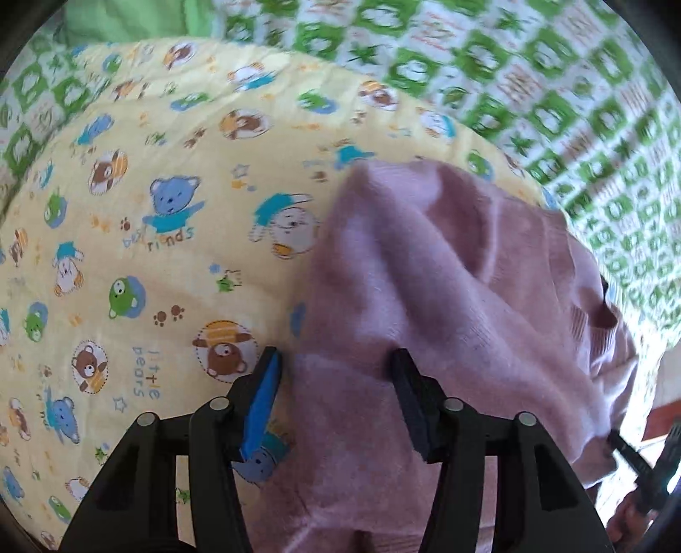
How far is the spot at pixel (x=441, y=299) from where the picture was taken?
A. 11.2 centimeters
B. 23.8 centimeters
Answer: A
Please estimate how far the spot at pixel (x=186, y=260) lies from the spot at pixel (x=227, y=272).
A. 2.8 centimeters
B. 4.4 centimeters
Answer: A
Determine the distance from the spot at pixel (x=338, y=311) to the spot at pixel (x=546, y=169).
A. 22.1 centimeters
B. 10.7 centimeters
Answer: A
